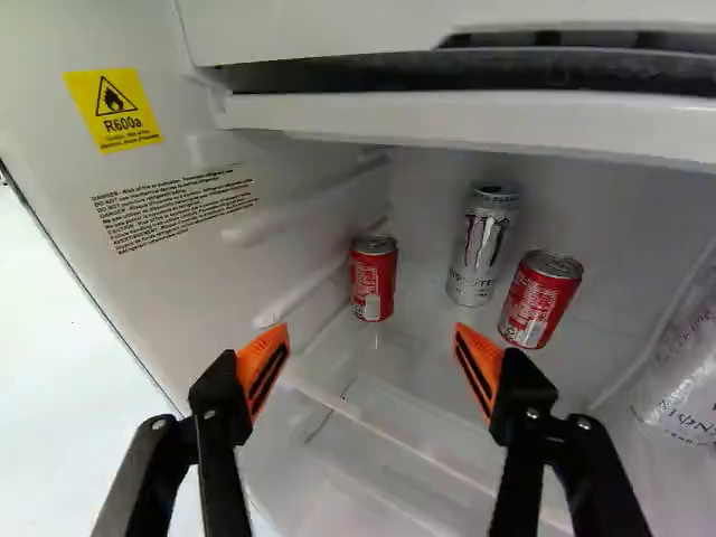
Prompt: What's the grasp width for the red can at x=375, y=279?
Response: Approximately 5.3cm.

Prompt: Looking at this photo, what's the depth of the tall silver-white can at x=483, y=245?
Response: Approximately 31.0cm.

Prompt: What does the red can at x=375, y=279 measure lengthwise?
Response: Approximately 10.8cm.

Prompt: Tell me the distance from the viewpoint to the red can at x=375, y=279.
Response: Approximately 30.5cm.

